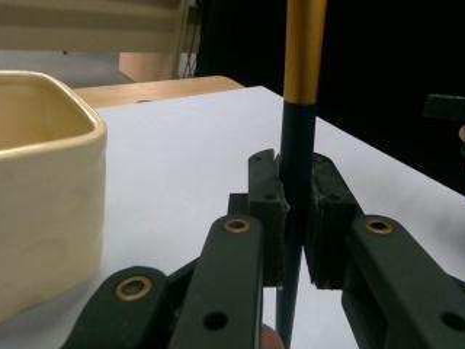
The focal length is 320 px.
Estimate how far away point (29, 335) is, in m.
0.17
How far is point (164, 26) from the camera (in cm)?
172.2
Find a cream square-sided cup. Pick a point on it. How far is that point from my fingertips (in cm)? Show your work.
Where the fingertips would meet: at (283, 180), depth ≈ 11.2 cm
Cream square-sided cup: at (28, 131), depth ≈ 19.4 cm
Forward = object depth - fingertip depth = 19.4 - 11.2 = 8.2 cm
Right of the fingertips ≈ -15.1 cm
Down from the fingertips ≈ -2.9 cm
Total distance = sqrt(forward^2 + right^2 + down^2) = sqrt(8.2^2 + (-15.1)^2 + (-2.9)^2) = 17.4 cm
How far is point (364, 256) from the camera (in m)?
0.07
